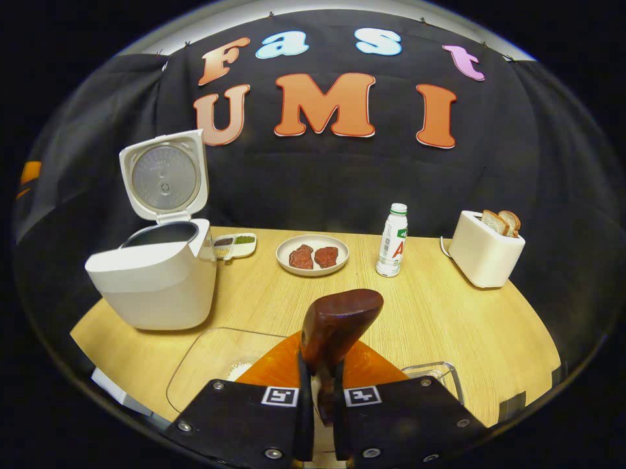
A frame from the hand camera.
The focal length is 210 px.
Please report the distance between the lens and the dark wooden spoon at column 340, row 322. Use a full sentence.
The depth of the dark wooden spoon at column 340, row 322 is 7.8 cm.
i need the depth for the wooden table at column 434, row 312
Use a full sentence.
By my estimate, the wooden table at column 434, row 312 is 34.4 cm from the camera.
What depth would a depth sensor at the camera report for the cooker at column 160, row 280? Use a full sentence.
The distance between the lens and the cooker at column 160, row 280 is 24.1 cm.
How far back from the lens is the surface at column 447, row 208? Use a full sentence.
The camera's distance to the surface at column 447, row 208 comes out to 69.5 cm.
Next: depth of the surface at column 248, row 338 minus depth of the surface at column 191, row 374. Use a full sentence.
Relative to the surface at column 191, row 374, the surface at column 248, row 338 is further back by 9.4 cm.
